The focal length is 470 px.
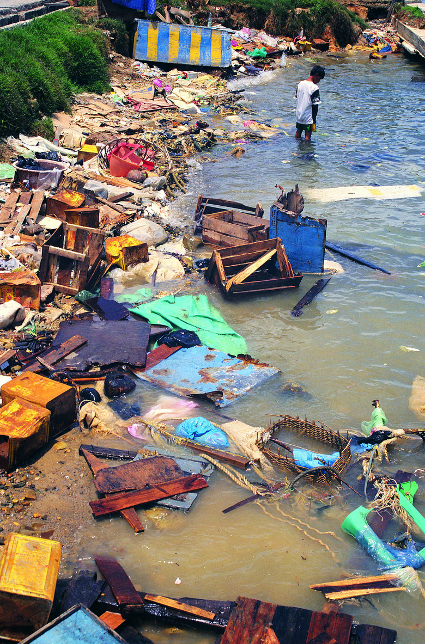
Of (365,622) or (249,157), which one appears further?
(249,157)

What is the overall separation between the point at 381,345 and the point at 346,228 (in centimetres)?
405

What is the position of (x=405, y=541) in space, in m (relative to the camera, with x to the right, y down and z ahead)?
(1.58, 1.80, 3.84)

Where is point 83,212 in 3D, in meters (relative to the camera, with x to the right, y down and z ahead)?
(-2.12, -1.80, 7.71)

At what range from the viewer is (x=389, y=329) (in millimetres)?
6930

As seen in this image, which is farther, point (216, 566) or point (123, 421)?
point (123, 421)

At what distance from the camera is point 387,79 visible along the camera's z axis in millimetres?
24547

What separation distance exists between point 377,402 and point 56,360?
146 inches

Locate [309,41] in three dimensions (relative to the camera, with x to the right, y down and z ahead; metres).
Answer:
(6.35, -18.37, 30.62)

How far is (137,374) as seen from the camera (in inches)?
223

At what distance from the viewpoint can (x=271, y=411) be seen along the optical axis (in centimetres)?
531

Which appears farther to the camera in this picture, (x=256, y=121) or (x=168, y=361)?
(x=256, y=121)

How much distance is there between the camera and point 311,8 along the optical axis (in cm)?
3083

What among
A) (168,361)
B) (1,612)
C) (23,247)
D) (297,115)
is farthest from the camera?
(297,115)

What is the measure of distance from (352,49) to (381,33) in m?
3.99

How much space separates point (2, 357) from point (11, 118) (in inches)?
287

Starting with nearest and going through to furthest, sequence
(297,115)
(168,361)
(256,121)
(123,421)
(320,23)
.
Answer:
(123,421)
(168,361)
(297,115)
(256,121)
(320,23)

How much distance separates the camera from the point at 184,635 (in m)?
3.11

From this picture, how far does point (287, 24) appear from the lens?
99.1 feet

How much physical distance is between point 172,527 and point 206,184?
968 centimetres

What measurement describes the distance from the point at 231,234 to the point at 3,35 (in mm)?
10057

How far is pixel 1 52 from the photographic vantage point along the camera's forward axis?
11.7 metres

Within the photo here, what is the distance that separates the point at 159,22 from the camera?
21.2 metres
